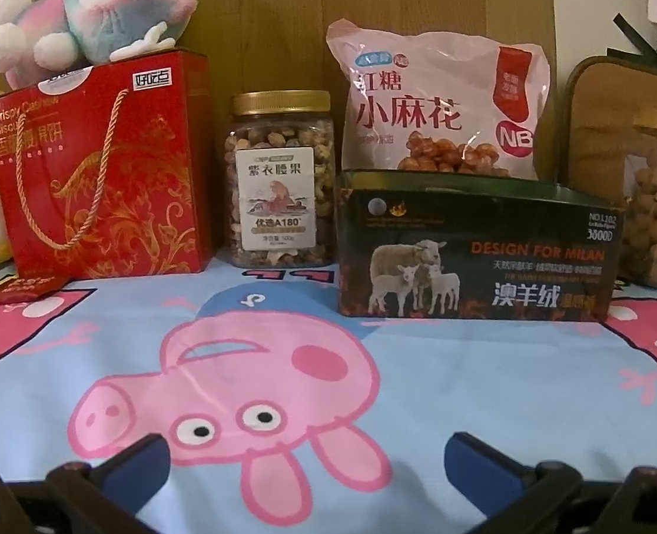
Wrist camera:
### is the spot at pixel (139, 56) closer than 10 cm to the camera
No

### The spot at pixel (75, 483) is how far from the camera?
That's 7.1 cm.

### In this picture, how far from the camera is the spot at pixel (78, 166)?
The spot at pixel (78, 166) sits about 33.1 cm away.

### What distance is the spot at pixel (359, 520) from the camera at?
Its depth is about 13.5 cm.

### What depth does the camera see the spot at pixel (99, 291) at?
Around 33.1 cm.

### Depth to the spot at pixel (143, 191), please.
Estimated at 34.6 cm.

